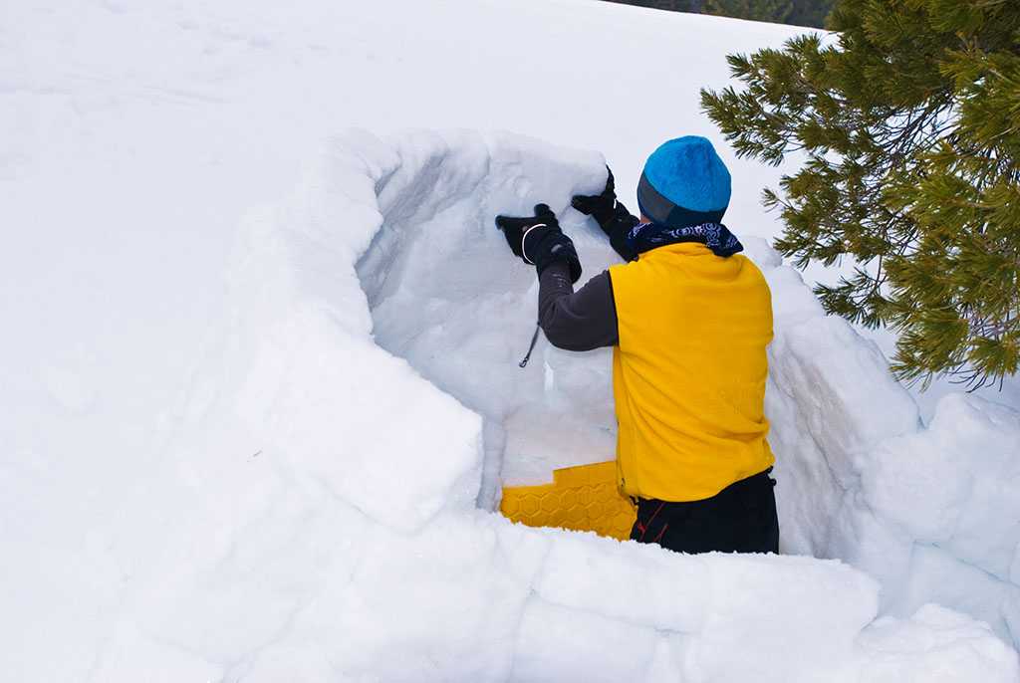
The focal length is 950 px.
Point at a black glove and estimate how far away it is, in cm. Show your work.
Location: (609, 216)
Edge pixels: (595, 195), (635, 258)
Size in pixels = sqrt((635 - 595)^2 + (258 - 195)^2) = 75 px
True size ≈ 23.4 cm
Distance from the camera = focal length * true size / size in pixels = 950 * 23.4 / 75 = 296.4 cm
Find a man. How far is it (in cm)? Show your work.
Location: (673, 347)
Edge pixels: (609, 173), (725, 550)
Size in pixels = sqrt((725 - 609)^2 + (550 - 173)^2) = 394 px
True size ≈ 94.1 cm
Distance from the camera = focal length * true size / size in pixels = 950 * 94.1 / 394 = 226.9 cm
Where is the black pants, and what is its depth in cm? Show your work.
Location: (714, 520)
Edge pixels: (631, 530), (775, 514)
Size in pixels = sqrt((775 - 631)^2 + (530 - 514)^2) = 145 px
True size ≈ 35.4 cm
Distance from the camera = focal length * true size / size in pixels = 950 * 35.4 / 145 = 231.9 cm
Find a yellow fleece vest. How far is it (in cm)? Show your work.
Location: (690, 371)
Edge pixels: (686, 500), (692, 243)
Size in pixels = sqrt((692 - 686)^2 + (500 - 243)^2) = 257 px
True size ≈ 61.1 cm
Distance from the camera = focal length * true size / size in pixels = 950 * 61.1 / 257 = 225.9 cm
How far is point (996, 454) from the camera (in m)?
2.199
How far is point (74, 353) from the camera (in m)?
2.741
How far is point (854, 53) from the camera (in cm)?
278.5
